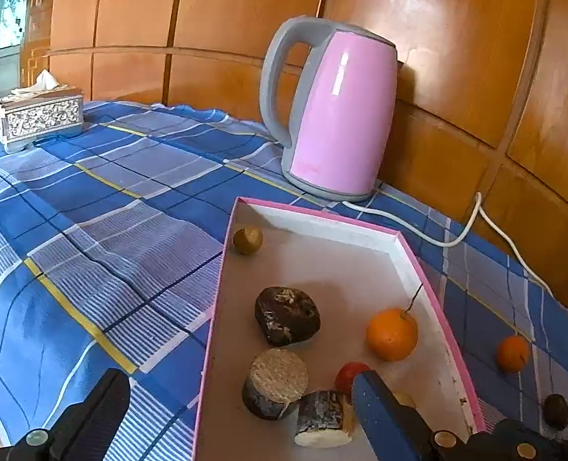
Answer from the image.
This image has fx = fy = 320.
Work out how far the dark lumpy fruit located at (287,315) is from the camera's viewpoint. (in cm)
20.9 cm

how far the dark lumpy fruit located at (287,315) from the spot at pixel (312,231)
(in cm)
14.9 cm

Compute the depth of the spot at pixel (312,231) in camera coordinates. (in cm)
34.5 cm

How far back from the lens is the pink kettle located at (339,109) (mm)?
389 mm

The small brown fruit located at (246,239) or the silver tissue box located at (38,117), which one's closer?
the small brown fruit

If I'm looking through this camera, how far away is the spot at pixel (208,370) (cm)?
15.9 cm

